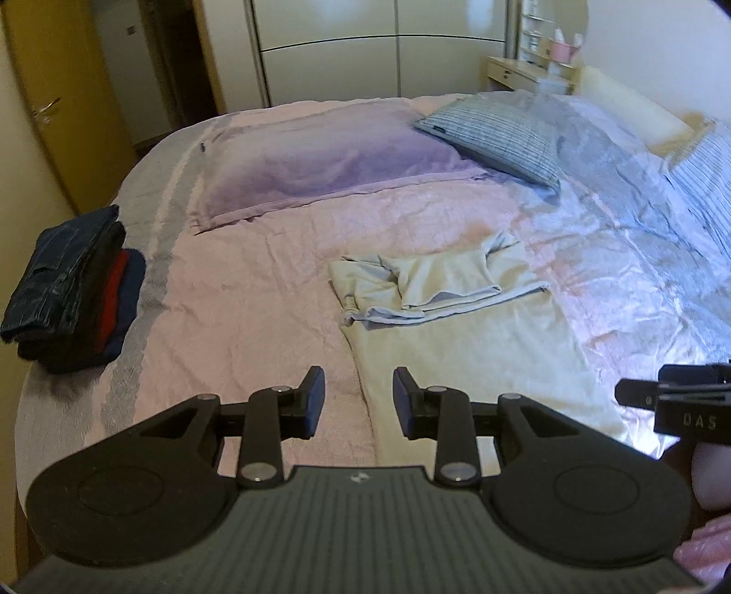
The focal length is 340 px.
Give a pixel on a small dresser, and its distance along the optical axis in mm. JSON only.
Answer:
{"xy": [526, 73], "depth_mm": 1415}

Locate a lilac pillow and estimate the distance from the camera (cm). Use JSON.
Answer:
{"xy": [320, 160], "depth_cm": 77.9}

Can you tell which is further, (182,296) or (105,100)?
(105,100)

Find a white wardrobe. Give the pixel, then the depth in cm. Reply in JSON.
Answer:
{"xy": [366, 46], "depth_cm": 170.5}

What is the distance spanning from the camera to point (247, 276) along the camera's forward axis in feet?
2.08

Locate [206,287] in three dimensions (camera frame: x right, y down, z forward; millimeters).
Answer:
(-292, -10, 617)

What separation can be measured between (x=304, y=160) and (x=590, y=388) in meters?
0.76

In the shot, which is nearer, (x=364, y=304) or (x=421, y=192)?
(x=364, y=304)

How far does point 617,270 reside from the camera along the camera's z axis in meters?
0.57

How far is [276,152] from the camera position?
779 millimetres

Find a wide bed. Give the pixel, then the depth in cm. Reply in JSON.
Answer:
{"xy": [256, 293], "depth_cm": 60.1}

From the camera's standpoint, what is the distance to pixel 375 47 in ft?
5.64

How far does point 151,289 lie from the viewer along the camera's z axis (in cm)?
61.9

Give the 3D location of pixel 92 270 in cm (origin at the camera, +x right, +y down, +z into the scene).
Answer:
(-44.6, -3.8, 44.4)

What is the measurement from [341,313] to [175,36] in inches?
121.58

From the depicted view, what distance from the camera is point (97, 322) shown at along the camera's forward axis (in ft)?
1.50

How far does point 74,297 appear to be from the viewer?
0.39m

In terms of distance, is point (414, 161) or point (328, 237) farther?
point (414, 161)

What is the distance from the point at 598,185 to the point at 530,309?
595mm

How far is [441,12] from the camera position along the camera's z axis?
1.54 metres

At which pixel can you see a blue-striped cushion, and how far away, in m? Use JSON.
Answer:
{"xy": [498, 133], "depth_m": 0.762}

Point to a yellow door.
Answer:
(50, 105)

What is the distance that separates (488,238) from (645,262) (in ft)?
1.39
